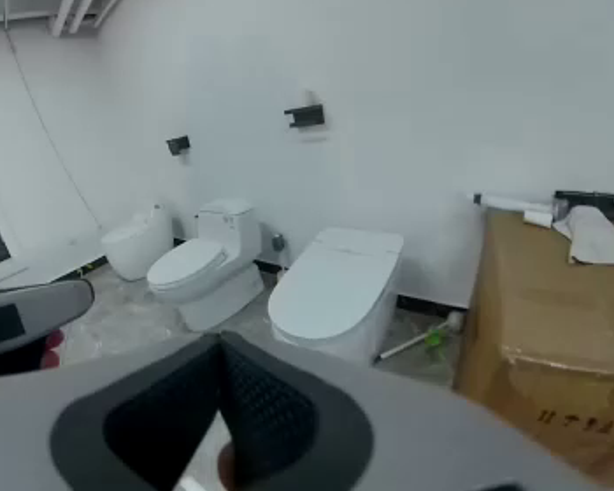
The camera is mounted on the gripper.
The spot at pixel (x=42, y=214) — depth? 1.76m.
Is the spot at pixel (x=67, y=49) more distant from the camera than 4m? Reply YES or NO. NO.
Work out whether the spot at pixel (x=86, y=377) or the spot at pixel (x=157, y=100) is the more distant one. The spot at pixel (x=157, y=100).
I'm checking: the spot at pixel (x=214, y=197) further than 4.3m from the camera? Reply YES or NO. NO.
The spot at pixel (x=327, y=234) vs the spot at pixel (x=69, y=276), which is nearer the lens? The spot at pixel (x=327, y=234).
